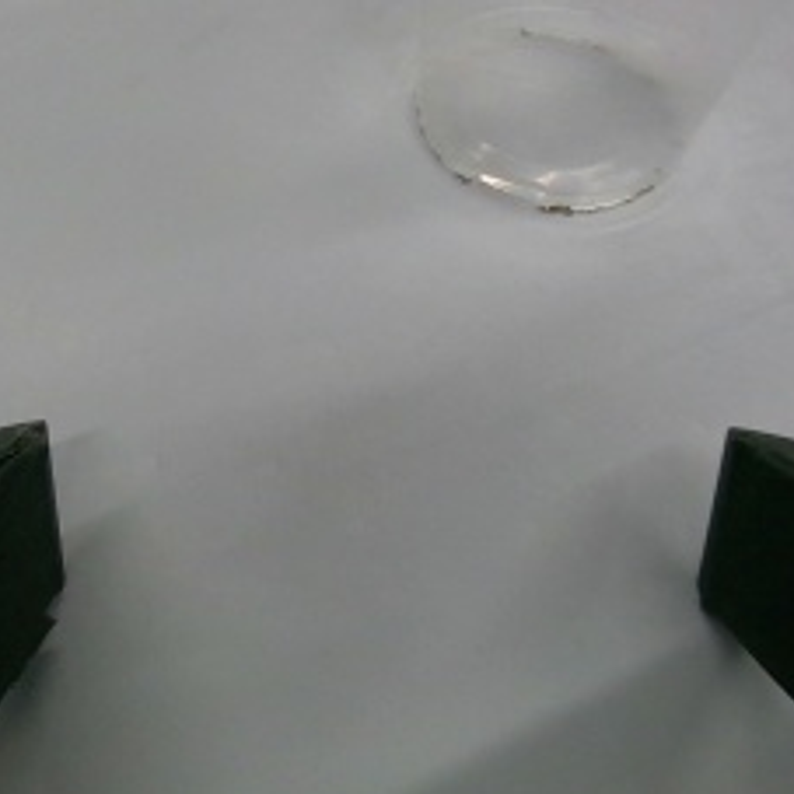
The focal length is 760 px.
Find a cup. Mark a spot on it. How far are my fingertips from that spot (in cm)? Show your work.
Where the fingertips would meet: at (369, 470), depth ≈ 11.4 cm
Cup: at (564, 96), depth ≈ 14.3 cm
Ahead = object depth - fingertip depth = 14.3 - 11.4 = 2.9 cm
Right of the fingertips ≈ 4.0 cm
Down from the fingertips ≈ -6.9 cm
Distance = sqrt(ahead^2 + right^2 + down^2) = sqrt(2.9^2 + 4.0^2 + (-6.9)^2) = 8.5 cm
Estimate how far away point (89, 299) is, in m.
0.122
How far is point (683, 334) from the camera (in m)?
0.118
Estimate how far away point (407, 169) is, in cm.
13.5
